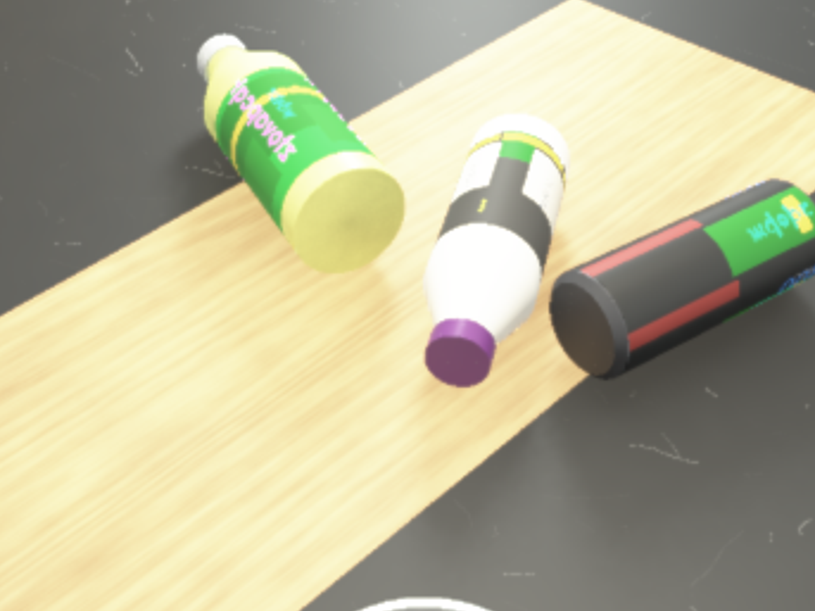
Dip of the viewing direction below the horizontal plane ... 40°
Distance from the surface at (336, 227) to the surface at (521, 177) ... 9 cm
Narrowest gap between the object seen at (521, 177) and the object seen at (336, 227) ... 2 cm
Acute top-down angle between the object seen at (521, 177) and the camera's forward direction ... 13°
